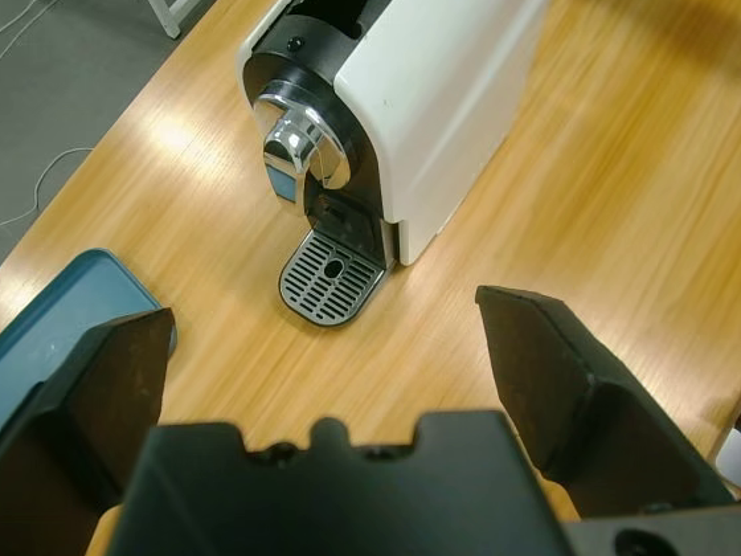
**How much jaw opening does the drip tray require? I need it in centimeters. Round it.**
8

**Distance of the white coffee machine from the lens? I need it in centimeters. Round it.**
19

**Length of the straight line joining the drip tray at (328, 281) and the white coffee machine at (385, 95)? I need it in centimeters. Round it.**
18

